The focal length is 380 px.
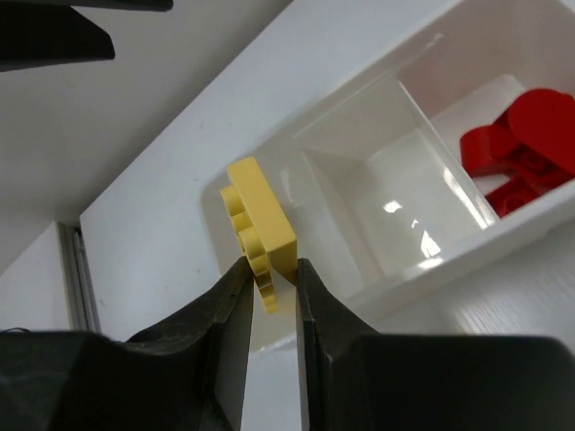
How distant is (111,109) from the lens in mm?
484

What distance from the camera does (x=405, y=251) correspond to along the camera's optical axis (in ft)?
0.963

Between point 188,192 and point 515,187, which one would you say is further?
point 188,192

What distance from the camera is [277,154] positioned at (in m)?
0.295

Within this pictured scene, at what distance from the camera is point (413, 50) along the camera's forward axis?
25.1cm

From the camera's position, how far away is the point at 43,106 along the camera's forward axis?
44.6 cm

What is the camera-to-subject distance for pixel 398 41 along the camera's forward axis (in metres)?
0.247

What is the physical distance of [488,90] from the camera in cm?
29.7

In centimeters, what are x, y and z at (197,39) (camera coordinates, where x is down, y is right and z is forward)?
(-21.5, -11.0, 46.4)

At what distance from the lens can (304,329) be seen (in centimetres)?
7.9

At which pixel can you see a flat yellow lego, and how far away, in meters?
[259,231], 0.114 meters

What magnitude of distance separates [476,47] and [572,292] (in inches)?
6.86

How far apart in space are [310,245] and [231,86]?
0.242 meters

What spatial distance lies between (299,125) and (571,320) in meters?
0.217

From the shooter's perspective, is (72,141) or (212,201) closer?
(212,201)

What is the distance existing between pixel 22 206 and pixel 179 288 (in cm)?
30.1

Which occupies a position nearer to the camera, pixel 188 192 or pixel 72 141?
pixel 188 192

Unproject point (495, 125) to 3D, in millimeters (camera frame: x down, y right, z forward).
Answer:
(-58, 136, 246)
